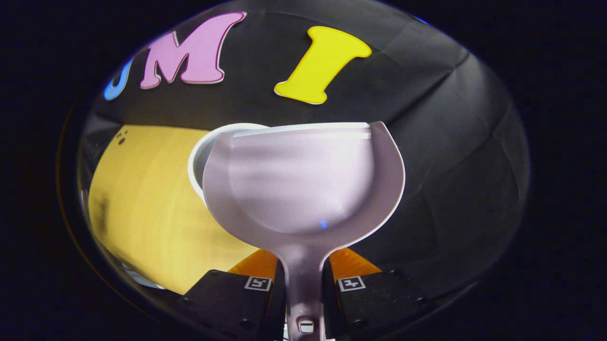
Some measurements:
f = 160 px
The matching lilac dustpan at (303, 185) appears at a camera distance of 15.6 centimetres.
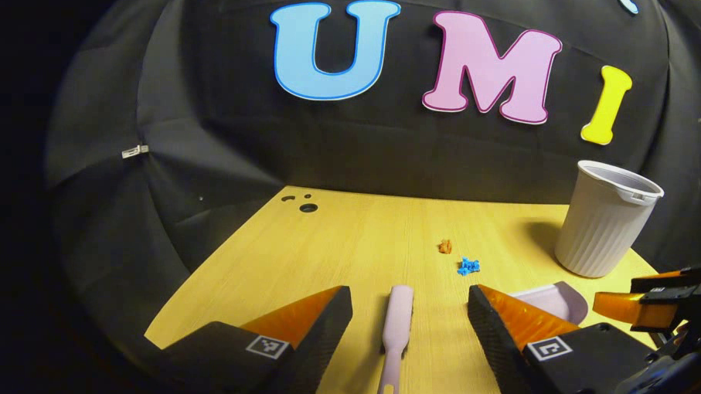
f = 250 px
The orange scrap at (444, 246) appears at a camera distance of 52.5 centimetres.
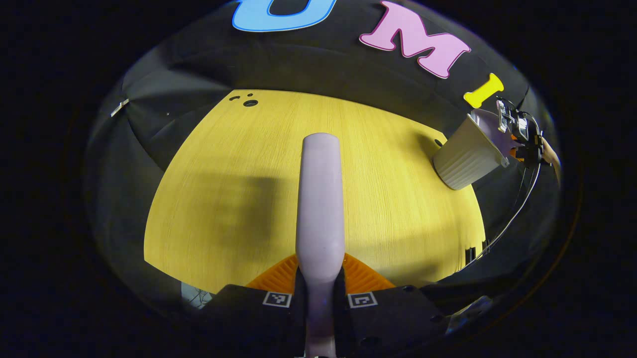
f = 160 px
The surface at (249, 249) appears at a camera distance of 24.7 centimetres.
